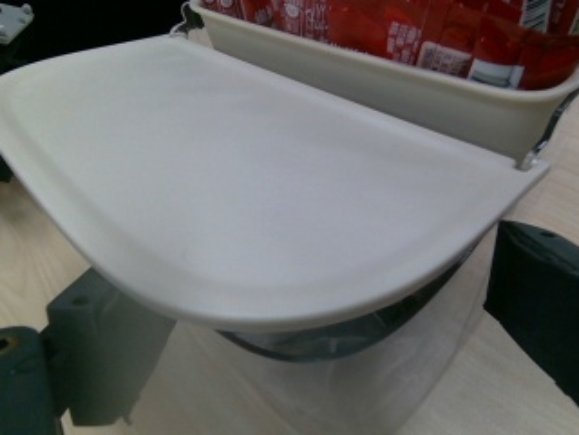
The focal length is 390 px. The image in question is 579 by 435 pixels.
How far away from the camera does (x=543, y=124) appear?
0.301ft

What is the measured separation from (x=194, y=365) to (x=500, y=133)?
179 millimetres

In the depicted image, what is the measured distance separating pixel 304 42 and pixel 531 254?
0.309ft

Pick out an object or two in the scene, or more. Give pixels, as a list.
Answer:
- clear cup (326, 381)
- lid (218, 182)

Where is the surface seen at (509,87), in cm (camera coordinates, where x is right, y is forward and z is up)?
(5.5, 9.6, 3.2)

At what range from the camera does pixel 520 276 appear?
0.273 feet

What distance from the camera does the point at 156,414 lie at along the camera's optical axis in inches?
7.61

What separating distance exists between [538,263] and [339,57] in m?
0.08

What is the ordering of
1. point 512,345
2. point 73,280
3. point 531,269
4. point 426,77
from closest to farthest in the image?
point 531,269 < point 426,77 < point 512,345 < point 73,280

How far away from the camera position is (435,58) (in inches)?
4.08

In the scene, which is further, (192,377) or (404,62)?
(192,377)

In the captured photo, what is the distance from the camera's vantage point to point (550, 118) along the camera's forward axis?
0.09 meters

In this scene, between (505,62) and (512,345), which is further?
(512,345)

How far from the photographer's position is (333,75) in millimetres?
121

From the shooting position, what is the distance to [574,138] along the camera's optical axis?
0.26 m

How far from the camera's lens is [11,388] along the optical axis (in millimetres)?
54

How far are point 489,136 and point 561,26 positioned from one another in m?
0.06

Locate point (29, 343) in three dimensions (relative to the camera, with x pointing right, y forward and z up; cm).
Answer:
(-4.0, 6.2, -2.0)
